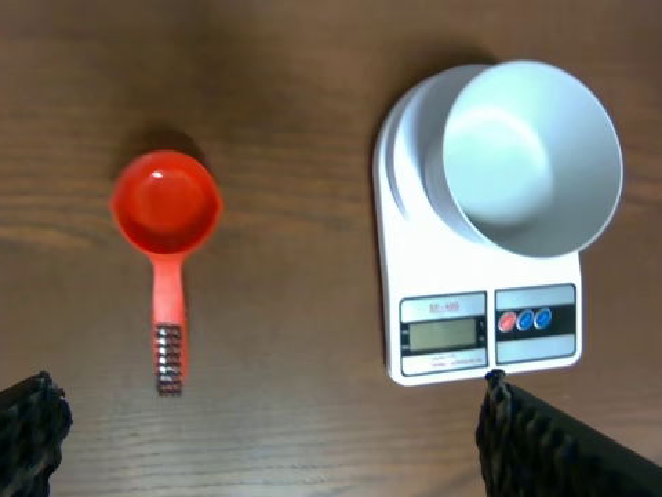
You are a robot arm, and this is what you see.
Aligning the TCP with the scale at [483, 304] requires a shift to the right.
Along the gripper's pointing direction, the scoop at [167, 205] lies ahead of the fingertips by 204 mm.
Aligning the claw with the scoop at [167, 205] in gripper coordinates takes 71 mm to the left and 31 mm down.
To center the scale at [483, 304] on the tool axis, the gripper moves 147 mm to the right and 103 mm down.
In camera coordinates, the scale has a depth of 317 mm.
